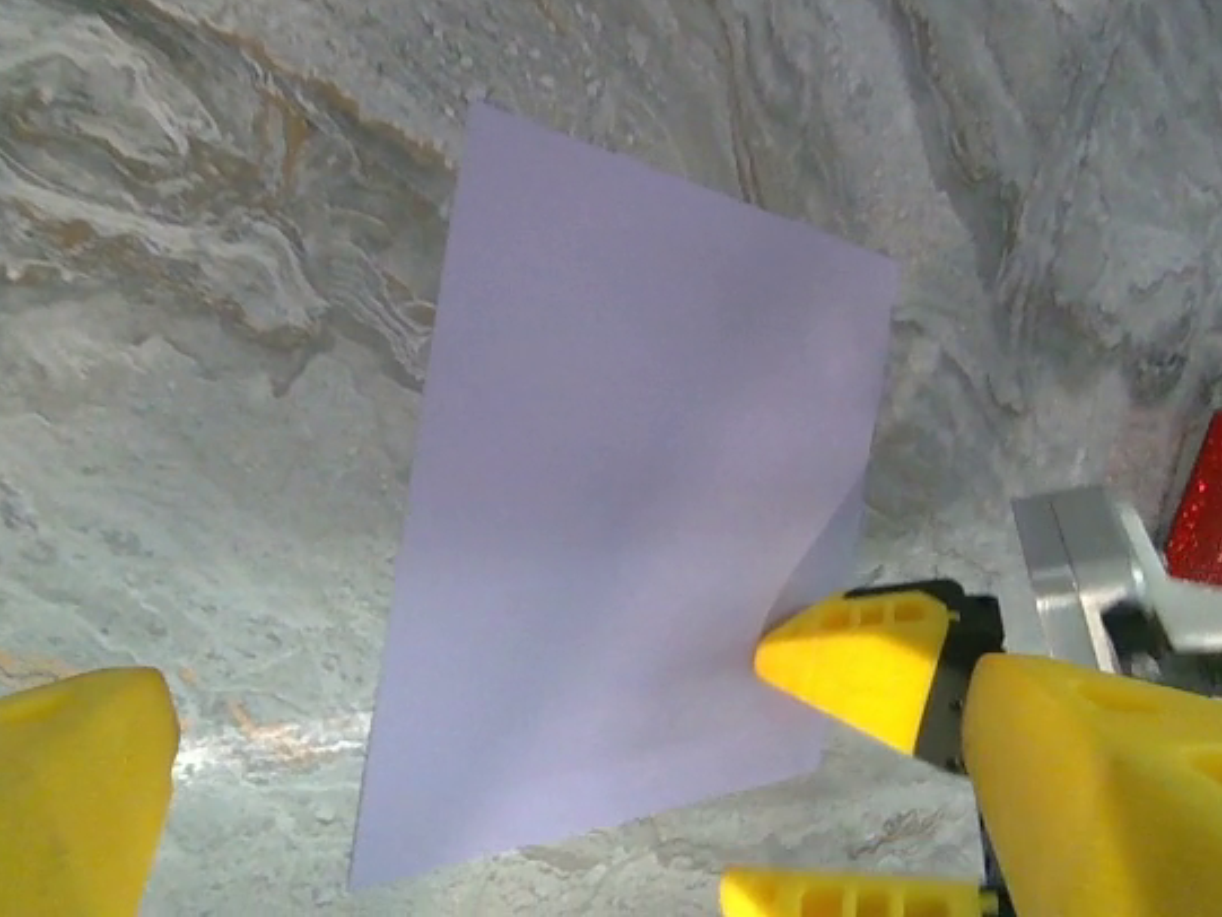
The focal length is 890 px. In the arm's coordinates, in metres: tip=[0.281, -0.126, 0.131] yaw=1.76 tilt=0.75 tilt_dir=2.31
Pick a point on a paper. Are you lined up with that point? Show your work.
Paper: at (658, 357)
Going straight down, the gripper lands at: (211, 505)
Gap right in the image ≈ 0.130 m
Gap up in the image ≈ 0.026 m
Image right, in the arm's axes = (cos(yaw), sin(yaw)) = (cos(1.76), sin(1.76)) = (-0.188, 0.982)
Image up, in the arm's axes = (-sin(yaw), cos(yaw)) = (-0.982, -0.188)
Move = gap right × image right + gap up × image up = 0.130 × (-0.188, 0.982) + 0.026 × (-0.982, -0.188) = (-0.050, 0.123) m
Goal = tip + move = (0.281, -0.126) + (-0.050, 0.123) = (0.231, -0.003) m
Length of the move = √((-0.050)² + 0.123²) = 0.133 m
Lined up (within 0.02 m)? 0.133 ≥ 0.02, so no
